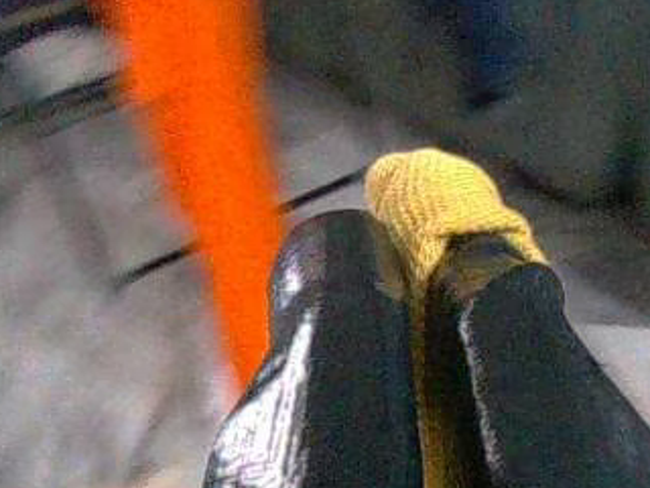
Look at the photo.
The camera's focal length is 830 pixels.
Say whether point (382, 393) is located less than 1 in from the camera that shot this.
no
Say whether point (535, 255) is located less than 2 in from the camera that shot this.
no
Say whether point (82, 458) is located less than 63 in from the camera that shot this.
yes
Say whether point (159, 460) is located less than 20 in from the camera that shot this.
no
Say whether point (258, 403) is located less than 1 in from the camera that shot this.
no
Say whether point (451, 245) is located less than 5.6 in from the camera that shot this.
yes
